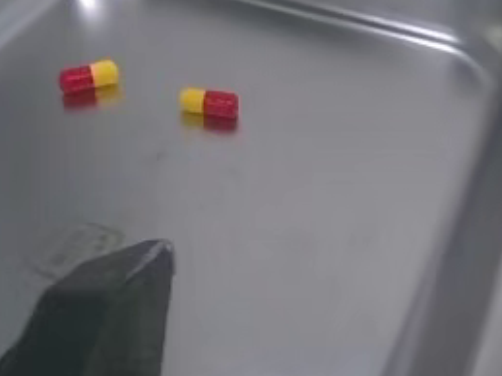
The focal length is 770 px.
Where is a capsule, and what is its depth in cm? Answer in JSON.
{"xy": [90, 76], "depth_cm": 23.9}
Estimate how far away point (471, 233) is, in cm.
20.2
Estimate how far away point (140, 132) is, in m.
0.231
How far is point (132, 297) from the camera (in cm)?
8.3
